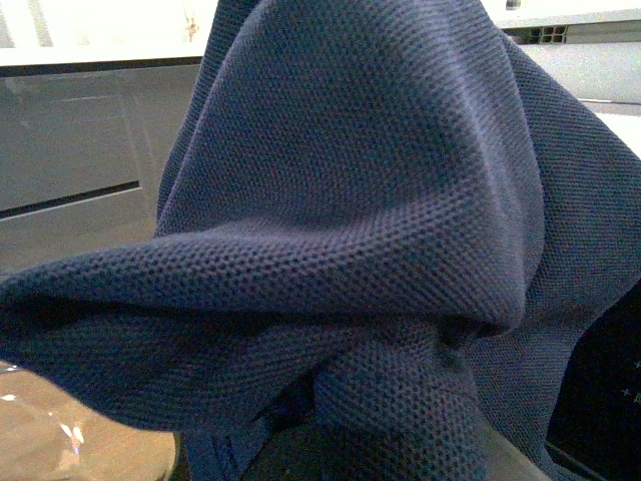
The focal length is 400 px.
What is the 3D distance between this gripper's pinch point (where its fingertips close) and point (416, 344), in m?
0.04

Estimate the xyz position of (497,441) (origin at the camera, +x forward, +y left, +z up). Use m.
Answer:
(0.064, -0.028, -0.032)

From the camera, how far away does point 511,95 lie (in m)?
0.07

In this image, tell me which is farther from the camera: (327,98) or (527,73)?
(527,73)

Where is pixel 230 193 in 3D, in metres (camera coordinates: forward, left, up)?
(0.079, 0.018, 0.010)

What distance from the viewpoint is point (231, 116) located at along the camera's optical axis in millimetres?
75

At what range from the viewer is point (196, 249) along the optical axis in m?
0.06

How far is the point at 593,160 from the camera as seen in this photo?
0.09m

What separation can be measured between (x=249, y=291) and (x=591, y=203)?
0.08m

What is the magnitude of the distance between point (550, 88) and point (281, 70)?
0.203ft

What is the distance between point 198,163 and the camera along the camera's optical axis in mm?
81

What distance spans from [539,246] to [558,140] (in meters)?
0.03

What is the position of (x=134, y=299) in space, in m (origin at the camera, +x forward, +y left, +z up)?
(0.057, 0.027, -0.008)

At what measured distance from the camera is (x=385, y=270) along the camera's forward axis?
2.19 inches

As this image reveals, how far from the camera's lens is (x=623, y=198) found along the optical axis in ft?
0.31

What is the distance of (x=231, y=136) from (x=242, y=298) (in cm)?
3.5

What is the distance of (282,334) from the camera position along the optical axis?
6.0cm

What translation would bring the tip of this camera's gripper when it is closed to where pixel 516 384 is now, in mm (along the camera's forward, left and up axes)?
(3, -43, -14)

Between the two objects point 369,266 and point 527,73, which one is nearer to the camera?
point 369,266

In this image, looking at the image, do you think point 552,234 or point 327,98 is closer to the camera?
point 327,98

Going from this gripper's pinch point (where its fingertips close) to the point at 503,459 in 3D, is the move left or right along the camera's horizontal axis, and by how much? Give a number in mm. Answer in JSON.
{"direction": "right", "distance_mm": 20}

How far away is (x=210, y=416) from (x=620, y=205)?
10.1 centimetres

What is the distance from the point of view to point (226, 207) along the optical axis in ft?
0.26
